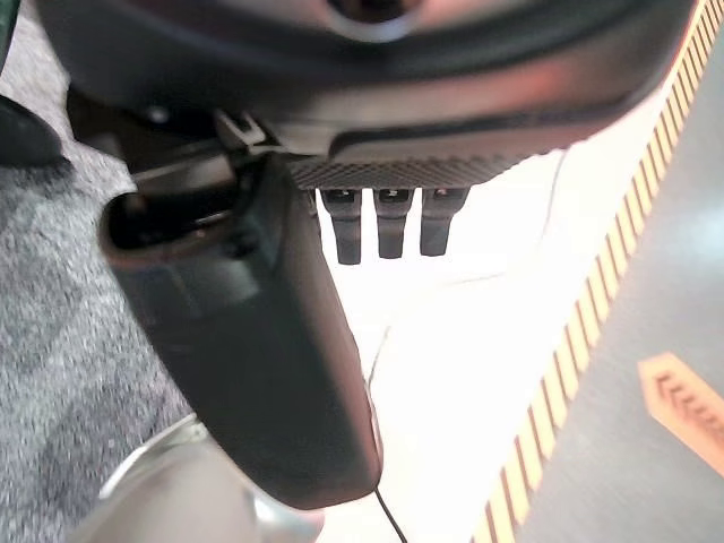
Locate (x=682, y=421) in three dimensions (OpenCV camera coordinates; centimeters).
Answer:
(75.2, 32.9, 78.4)

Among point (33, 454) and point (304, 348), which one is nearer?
point (304, 348)

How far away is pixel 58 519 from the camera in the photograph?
1.273ft

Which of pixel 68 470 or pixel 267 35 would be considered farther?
pixel 68 470

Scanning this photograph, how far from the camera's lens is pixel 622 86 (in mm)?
47

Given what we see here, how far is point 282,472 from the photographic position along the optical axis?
7.8 cm

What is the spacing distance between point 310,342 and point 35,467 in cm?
55.2

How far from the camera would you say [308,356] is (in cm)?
6.4

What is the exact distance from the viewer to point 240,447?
0.237 feet

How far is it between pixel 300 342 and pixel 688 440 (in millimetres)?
1110

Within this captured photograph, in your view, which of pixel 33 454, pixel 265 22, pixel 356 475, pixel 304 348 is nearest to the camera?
pixel 265 22

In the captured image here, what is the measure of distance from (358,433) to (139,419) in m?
0.48

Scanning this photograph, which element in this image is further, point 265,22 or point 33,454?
point 33,454

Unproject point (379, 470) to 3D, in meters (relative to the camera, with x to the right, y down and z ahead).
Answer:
(0.005, 0.052, 0.093)

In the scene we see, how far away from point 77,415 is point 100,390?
37 mm

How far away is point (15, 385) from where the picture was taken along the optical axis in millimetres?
418

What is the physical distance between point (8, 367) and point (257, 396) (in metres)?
0.56

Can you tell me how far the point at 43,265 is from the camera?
461 millimetres

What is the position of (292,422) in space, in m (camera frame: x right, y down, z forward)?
(-0.014, 0.029, 0.070)

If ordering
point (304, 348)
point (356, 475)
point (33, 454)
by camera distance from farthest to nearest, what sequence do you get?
point (33, 454)
point (356, 475)
point (304, 348)

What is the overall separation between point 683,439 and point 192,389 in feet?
3.64

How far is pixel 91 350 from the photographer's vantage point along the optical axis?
0.44 meters

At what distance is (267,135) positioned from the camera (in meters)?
0.05
